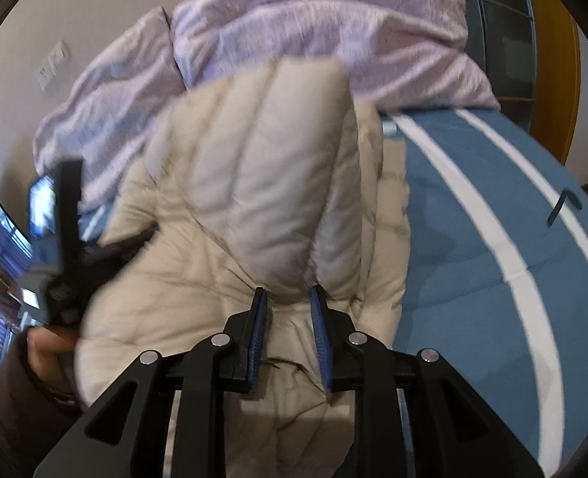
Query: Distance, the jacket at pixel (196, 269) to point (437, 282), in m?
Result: 0.159 metres
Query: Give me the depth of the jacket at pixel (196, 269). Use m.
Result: 0.125 metres
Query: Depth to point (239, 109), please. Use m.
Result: 0.089 metres
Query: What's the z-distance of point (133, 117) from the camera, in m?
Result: 0.353 metres
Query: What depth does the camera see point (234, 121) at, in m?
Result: 0.091 metres
